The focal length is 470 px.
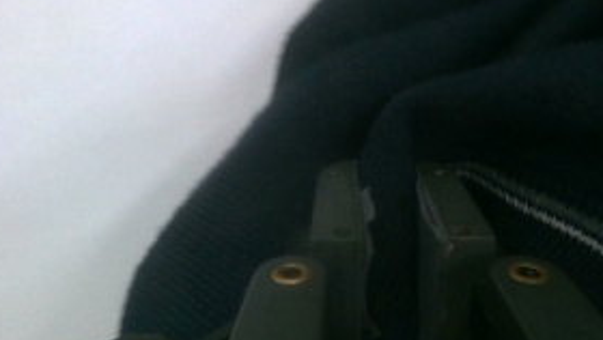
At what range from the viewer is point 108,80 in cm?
18.3

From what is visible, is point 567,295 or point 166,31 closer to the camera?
point 567,295

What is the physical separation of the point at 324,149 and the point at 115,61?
115mm

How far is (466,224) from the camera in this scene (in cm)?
7.8

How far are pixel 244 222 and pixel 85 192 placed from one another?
0.076 meters

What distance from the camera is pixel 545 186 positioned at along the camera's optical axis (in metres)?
0.095

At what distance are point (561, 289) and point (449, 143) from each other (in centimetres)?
4.8

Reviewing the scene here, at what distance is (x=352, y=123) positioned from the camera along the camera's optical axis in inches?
4.49

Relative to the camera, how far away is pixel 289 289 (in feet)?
0.225

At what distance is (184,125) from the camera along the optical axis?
6.71 inches

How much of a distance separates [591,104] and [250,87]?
0.121 metres

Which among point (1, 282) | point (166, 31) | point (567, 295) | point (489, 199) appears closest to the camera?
point (567, 295)

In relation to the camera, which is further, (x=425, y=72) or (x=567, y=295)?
(x=425, y=72)

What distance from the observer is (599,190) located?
0.301 feet

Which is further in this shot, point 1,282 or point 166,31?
point 166,31

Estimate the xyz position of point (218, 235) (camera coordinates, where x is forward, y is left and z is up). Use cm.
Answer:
(10.3, 1.8, -1.4)

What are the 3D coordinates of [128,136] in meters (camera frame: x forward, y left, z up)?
(0.168, 0.060, 0.012)

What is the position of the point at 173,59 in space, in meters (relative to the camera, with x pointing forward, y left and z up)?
(0.189, 0.050, 0.044)

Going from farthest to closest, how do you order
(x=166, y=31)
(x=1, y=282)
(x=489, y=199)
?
(x=166, y=31) > (x=1, y=282) > (x=489, y=199)

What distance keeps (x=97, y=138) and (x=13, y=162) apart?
27 millimetres

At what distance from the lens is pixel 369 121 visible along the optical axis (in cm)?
11.5

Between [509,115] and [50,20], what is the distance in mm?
189

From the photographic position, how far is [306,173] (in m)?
0.112
